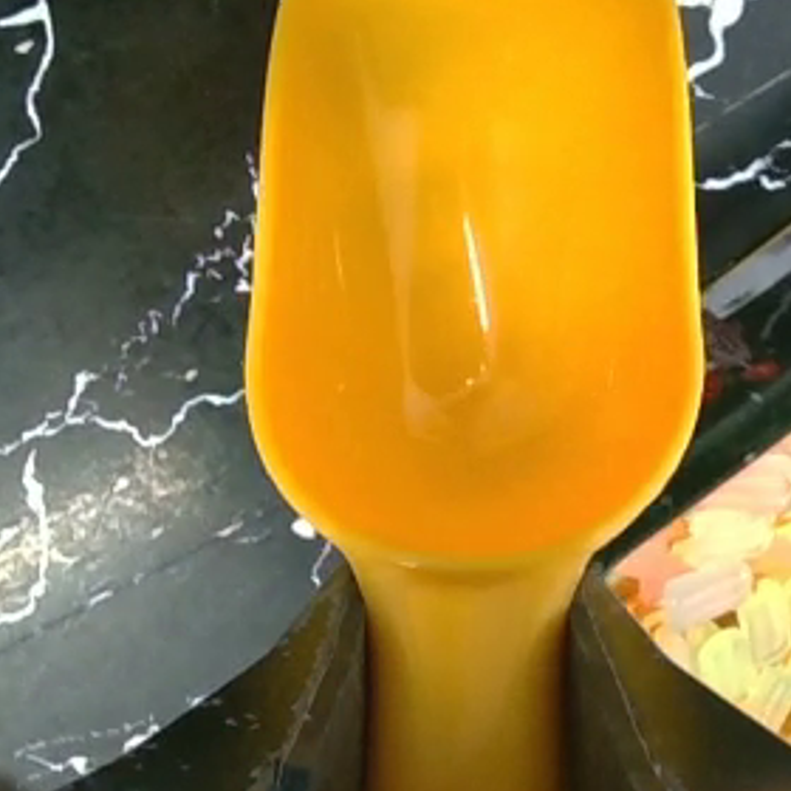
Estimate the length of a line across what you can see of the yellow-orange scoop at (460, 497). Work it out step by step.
Physical span ≈ 3.9 cm
Edges: (286, 497), (651, 497)
Span in the image = 651 − 286 = 365 px
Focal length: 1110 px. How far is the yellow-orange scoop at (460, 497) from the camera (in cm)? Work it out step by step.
Distance = focal length × physical span / span in the image = 1110 × 3.9 / 365 = 11.9 cm
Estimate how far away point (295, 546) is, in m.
0.253
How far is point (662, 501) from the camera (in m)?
0.225
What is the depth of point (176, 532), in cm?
23.9
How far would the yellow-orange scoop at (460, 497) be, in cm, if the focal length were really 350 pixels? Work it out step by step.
Distance = focal length × physical span / span in the image = 350 × 3.9 / 365 = 3.7 cm
